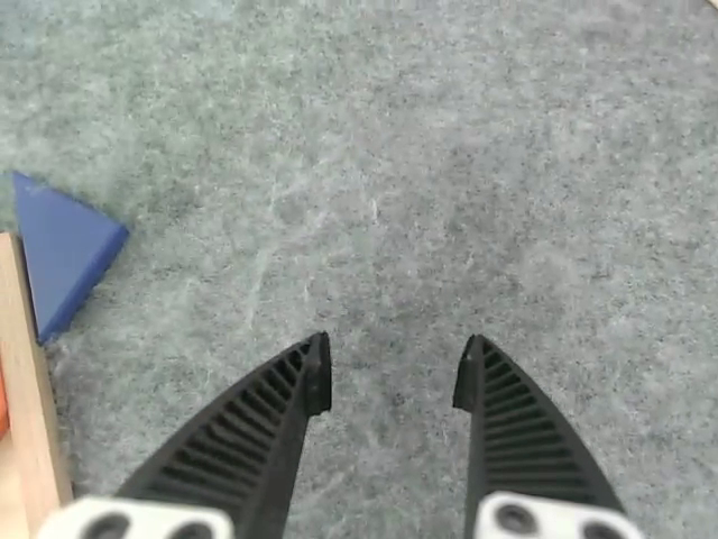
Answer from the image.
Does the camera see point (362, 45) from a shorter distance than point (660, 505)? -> No
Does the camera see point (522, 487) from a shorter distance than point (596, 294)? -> Yes
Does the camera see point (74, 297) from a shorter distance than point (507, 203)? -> Yes
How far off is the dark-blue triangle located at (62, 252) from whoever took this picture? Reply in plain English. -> Looking through the camera, the dark-blue triangle located at (62, 252) is about 18.0cm away.
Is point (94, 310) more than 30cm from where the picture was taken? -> No
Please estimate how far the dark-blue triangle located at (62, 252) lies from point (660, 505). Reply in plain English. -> Measured in 3D, the distance from the dark-blue triangle located at (62, 252) to point (660, 505) is 22.2cm.
